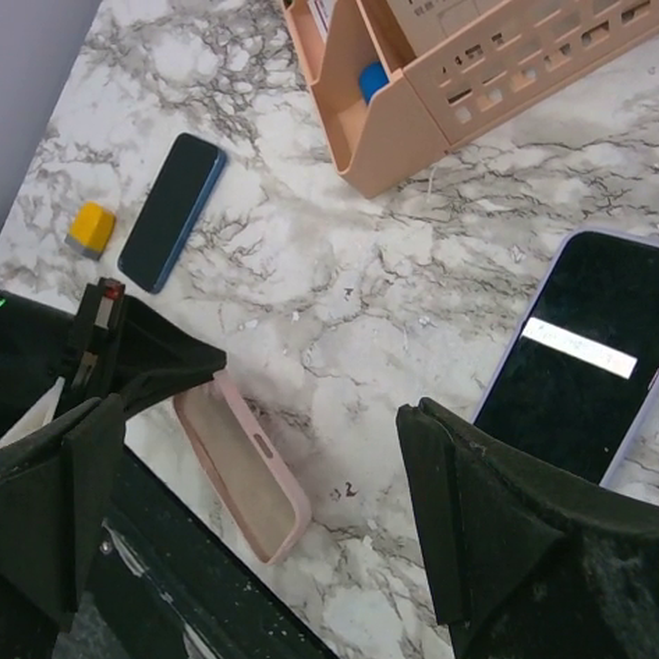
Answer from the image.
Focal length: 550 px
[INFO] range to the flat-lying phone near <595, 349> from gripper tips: 0.217 metres.
